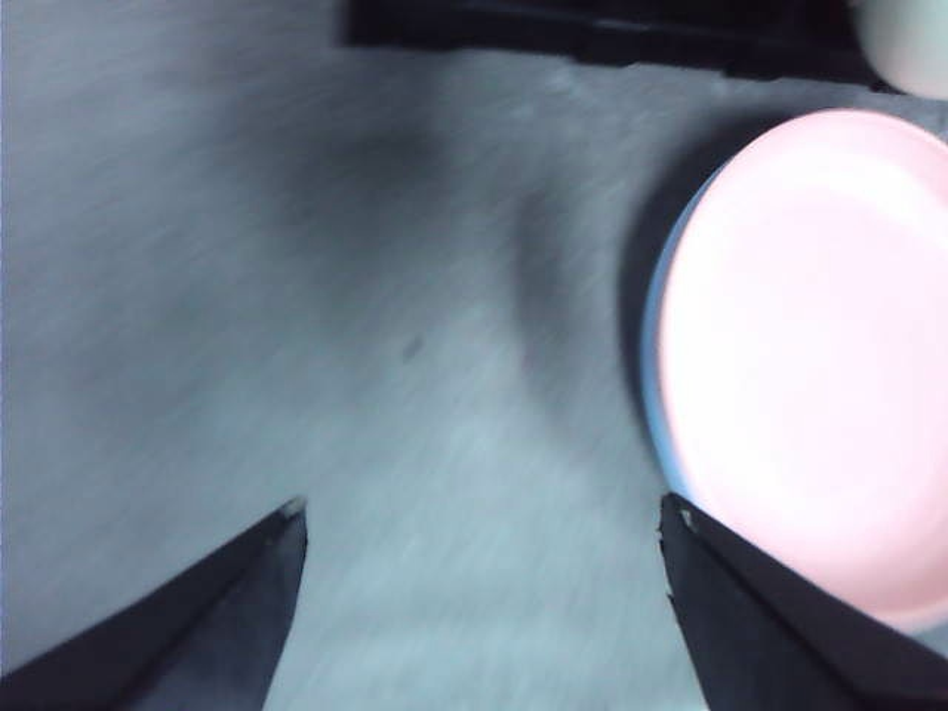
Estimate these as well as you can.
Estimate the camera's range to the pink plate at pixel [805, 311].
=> 28.2 cm
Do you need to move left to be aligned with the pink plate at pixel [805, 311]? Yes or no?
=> No
